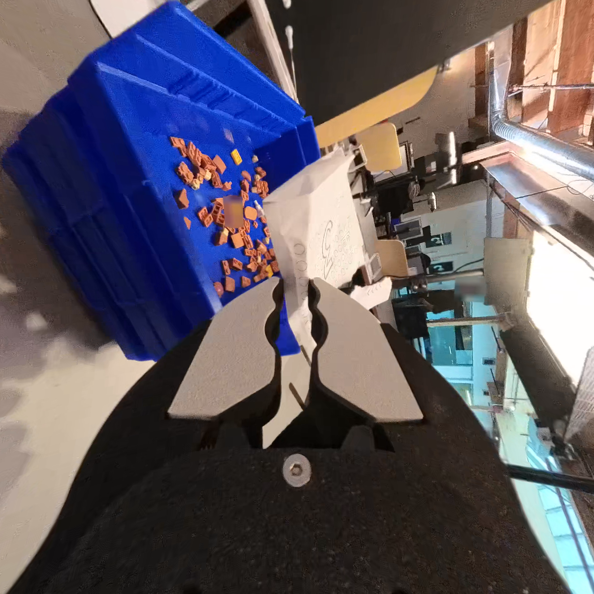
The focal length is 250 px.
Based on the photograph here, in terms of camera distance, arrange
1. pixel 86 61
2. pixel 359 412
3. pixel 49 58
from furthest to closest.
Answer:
pixel 49 58 > pixel 86 61 > pixel 359 412

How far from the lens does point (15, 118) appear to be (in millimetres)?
233

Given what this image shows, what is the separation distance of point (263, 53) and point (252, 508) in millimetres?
2987

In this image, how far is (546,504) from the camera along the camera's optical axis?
480.5 cm

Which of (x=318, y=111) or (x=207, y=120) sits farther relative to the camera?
(x=318, y=111)

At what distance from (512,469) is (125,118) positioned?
4.932 ft

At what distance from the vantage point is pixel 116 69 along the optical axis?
0.144m

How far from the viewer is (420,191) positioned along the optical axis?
3.468m

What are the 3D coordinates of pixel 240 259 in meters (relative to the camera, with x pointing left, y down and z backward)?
(0.071, -0.048, -0.313)

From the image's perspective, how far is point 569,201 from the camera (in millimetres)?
3124

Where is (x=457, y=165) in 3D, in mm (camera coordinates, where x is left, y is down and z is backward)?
(-847, -694, -1316)

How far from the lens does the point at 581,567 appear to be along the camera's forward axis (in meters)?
4.068

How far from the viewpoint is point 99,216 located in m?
0.185

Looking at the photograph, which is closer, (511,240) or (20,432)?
(20,432)

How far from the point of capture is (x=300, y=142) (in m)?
0.374

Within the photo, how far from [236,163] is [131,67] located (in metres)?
0.198

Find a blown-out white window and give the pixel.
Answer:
[559,305]

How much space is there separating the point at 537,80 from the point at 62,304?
671.8 cm
